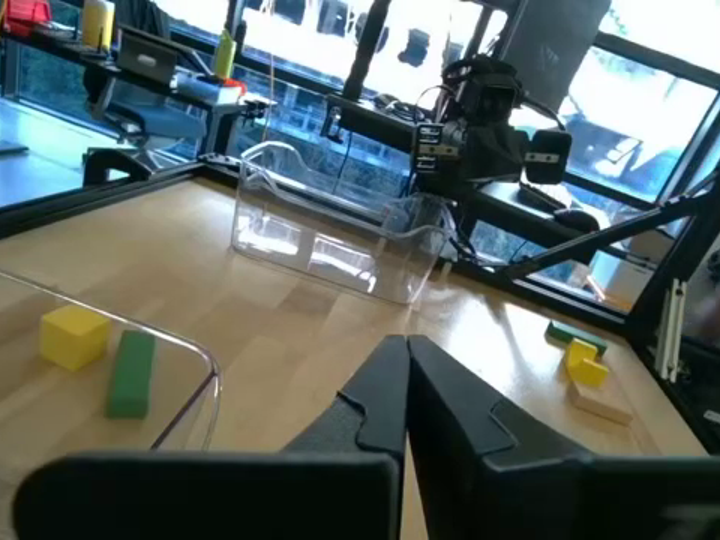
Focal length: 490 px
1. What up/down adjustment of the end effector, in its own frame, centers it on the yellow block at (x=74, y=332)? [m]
down by 0.093 m
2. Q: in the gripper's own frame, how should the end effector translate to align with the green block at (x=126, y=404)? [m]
left by 0.159 m / down by 0.126 m
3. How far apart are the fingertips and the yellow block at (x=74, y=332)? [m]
roughly 0.298 m
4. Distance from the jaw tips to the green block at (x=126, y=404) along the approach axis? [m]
roughly 0.162 m
